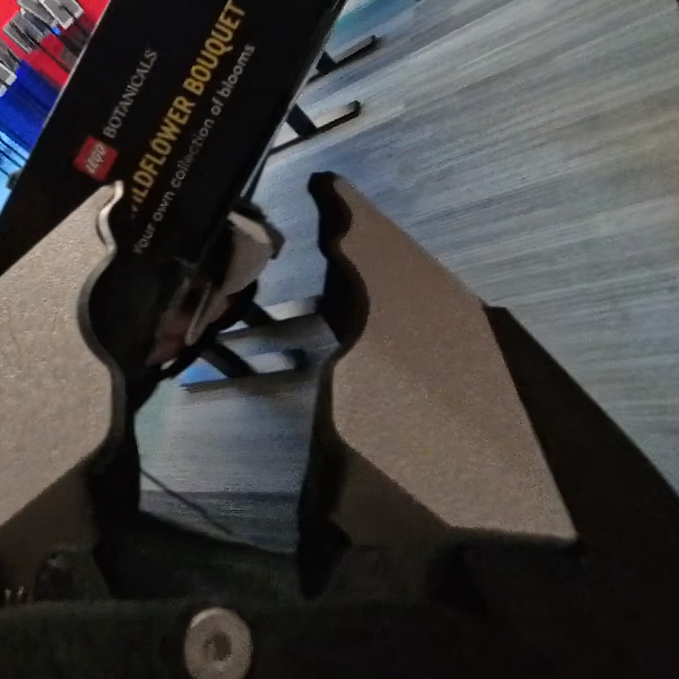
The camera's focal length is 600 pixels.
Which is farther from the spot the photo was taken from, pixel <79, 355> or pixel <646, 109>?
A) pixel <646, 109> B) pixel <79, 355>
A
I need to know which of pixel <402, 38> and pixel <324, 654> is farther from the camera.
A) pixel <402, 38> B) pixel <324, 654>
A
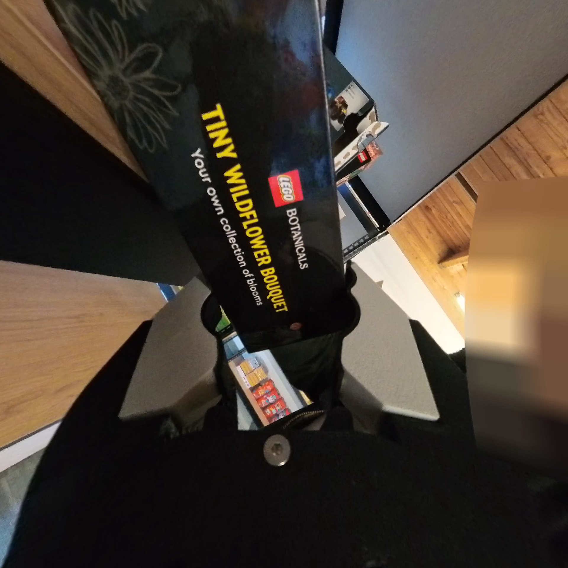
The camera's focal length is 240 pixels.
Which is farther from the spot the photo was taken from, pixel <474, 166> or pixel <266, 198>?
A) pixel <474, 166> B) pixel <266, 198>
A
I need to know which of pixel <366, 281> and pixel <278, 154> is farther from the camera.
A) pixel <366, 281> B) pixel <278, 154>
A
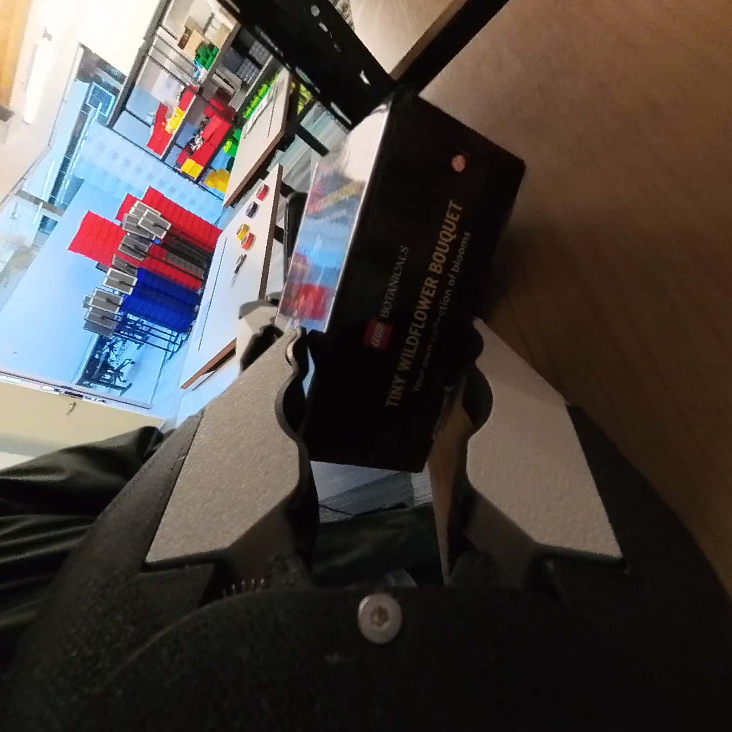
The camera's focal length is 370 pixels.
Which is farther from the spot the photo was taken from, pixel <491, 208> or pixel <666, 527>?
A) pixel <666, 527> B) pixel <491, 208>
B
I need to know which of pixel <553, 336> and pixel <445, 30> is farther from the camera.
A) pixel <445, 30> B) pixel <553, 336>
A
